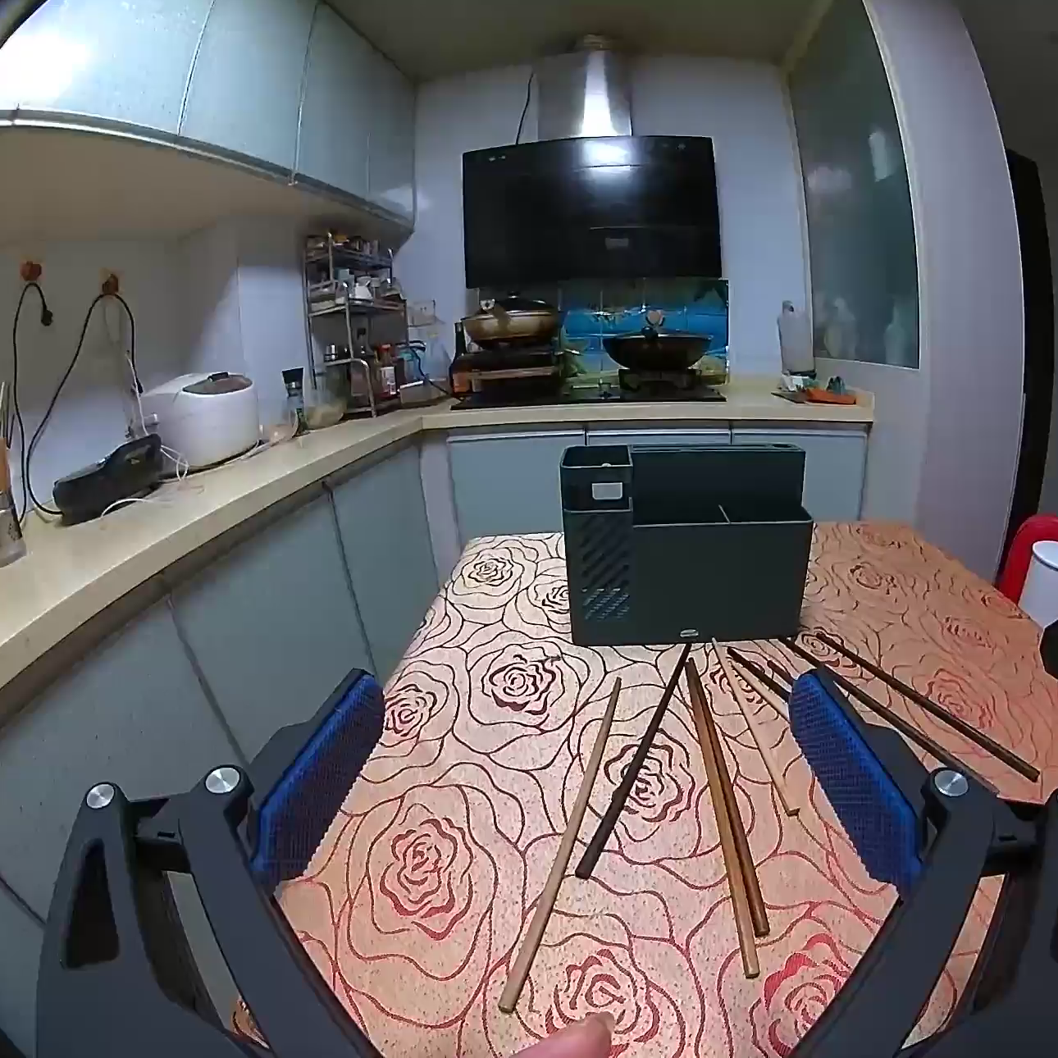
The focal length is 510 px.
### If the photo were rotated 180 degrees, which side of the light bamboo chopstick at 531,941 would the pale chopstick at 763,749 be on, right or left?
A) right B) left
B

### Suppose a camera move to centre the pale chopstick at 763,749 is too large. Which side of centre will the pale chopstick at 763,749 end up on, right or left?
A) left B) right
A

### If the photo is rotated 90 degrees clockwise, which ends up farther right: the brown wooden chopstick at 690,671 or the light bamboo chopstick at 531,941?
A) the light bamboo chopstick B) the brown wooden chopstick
B

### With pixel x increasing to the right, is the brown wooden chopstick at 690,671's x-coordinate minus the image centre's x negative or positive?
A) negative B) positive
B

